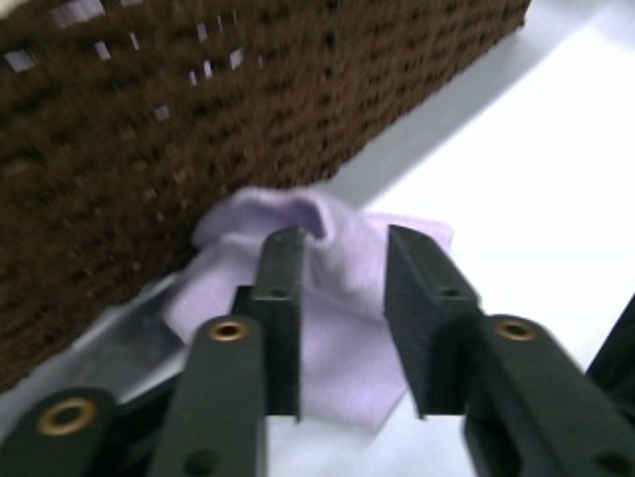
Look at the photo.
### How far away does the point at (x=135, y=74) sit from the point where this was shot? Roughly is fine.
0.10 metres

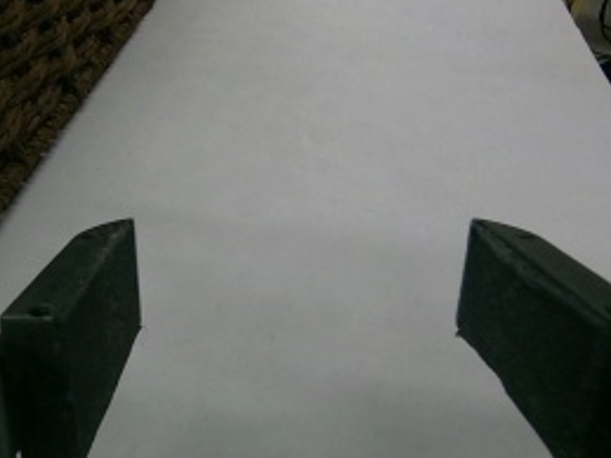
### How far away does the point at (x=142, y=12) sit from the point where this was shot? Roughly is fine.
0.26 metres

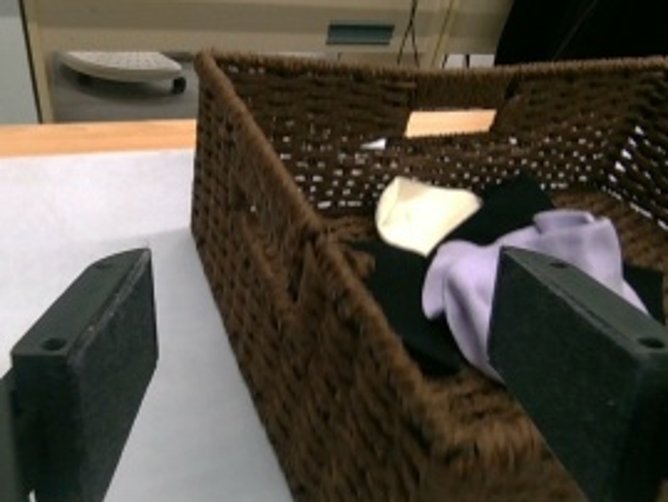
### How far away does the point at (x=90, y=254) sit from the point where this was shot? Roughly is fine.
0.33 metres

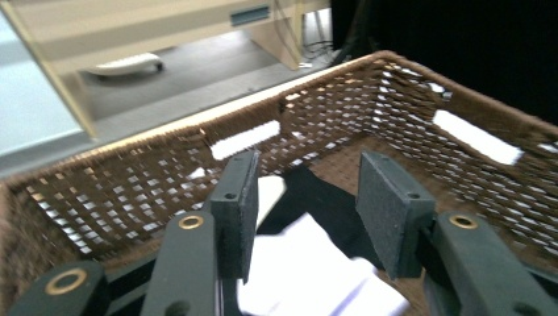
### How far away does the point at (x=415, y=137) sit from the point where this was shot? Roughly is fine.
0.34 metres

